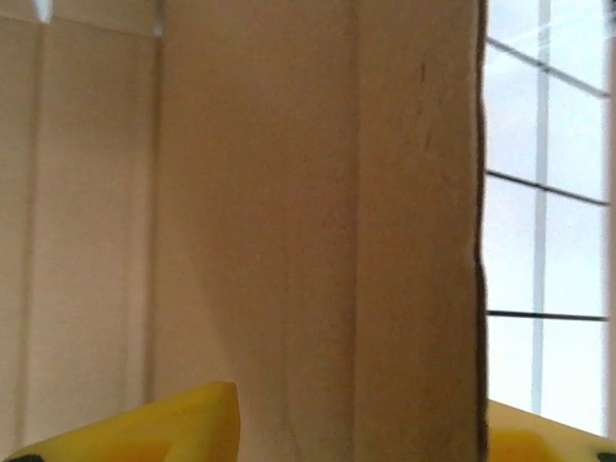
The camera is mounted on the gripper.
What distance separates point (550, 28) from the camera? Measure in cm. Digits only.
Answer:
40.1
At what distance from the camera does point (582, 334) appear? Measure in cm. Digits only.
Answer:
40.1
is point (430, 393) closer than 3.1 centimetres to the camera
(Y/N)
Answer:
N.
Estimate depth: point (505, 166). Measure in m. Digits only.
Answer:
0.362
